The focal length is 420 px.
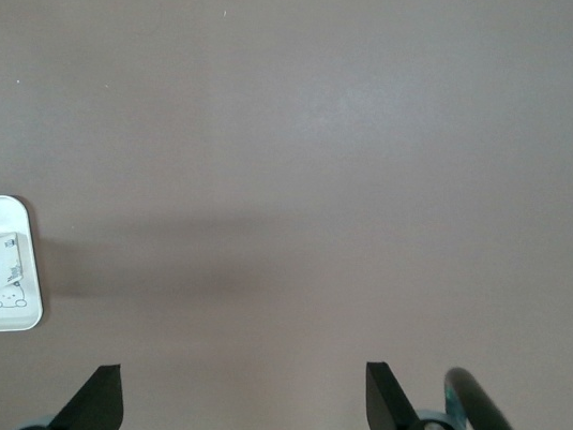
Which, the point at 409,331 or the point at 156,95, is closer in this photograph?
the point at 156,95

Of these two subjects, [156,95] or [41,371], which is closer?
[156,95]

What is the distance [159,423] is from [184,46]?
611mm

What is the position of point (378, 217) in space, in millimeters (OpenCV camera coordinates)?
(140, 3, 640)

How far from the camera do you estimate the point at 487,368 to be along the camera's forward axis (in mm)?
677

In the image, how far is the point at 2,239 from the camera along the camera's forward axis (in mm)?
612

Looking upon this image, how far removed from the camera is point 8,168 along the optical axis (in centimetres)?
62.7

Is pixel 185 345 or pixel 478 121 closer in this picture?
pixel 478 121

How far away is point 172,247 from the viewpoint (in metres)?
0.65

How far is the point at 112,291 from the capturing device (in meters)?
0.66

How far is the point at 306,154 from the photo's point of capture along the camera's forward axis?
626 millimetres

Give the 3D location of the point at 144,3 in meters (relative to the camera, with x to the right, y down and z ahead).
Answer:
(-0.207, -0.307, 0.594)

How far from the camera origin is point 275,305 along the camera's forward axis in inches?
26.00

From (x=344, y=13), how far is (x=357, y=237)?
0.33m

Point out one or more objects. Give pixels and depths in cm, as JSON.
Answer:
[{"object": "small bear drawing", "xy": [3, 298], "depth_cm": 64.9}]

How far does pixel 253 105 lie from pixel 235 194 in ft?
0.45

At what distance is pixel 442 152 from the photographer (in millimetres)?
626

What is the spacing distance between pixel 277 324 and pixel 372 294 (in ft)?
0.52
